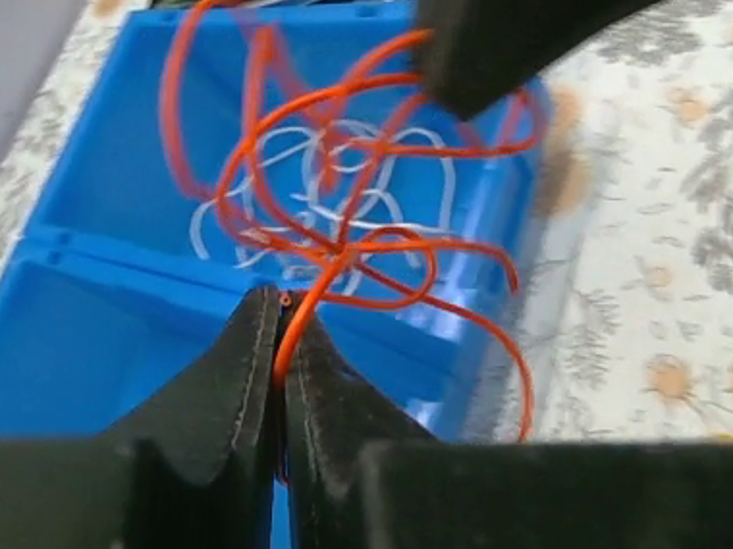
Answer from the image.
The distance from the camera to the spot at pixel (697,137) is 38.0 centimetres.
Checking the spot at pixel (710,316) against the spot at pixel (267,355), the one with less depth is the spot at pixel (267,355).
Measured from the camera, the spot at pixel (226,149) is 50.5 centimetres away.
